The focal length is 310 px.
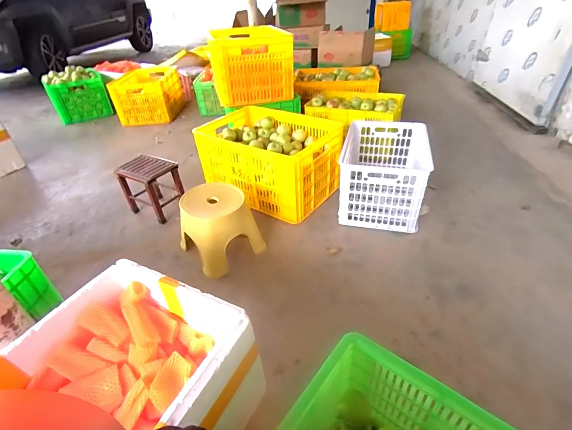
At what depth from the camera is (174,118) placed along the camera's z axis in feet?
8.76

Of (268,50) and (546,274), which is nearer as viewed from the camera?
(546,274)

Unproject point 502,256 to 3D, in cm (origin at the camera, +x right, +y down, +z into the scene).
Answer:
(73.4, 14.0, 105.4)

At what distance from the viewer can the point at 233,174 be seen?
4.682ft

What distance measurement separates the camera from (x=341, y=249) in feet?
3.99

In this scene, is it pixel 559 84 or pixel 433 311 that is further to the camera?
pixel 559 84

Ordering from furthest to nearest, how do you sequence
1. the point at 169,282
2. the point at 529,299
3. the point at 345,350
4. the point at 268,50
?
the point at 268,50, the point at 529,299, the point at 169,282, the point at 345,350

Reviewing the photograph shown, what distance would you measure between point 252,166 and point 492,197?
1101 millimetres

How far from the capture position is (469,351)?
857mm

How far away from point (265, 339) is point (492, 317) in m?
0.67

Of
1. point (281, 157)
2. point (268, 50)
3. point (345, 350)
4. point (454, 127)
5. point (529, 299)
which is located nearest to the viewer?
point (345, 350)

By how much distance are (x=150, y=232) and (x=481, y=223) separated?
4.660 ft

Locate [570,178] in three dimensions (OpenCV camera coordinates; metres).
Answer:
(1.345, -0.171, 1.467)

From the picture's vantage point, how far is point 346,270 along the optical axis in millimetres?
1120

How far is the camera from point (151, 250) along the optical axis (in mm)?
1266

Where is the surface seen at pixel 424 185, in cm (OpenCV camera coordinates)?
(51.1, -10.7, 114.5)

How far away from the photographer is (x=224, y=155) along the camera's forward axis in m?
1.41

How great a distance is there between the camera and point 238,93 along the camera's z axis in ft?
5.55

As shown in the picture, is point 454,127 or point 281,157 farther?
point 454,127

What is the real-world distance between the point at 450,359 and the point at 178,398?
2.321 ft

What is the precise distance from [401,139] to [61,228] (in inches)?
64.77

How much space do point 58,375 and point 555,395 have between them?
1.14 meters

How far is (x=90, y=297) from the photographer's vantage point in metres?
0.71
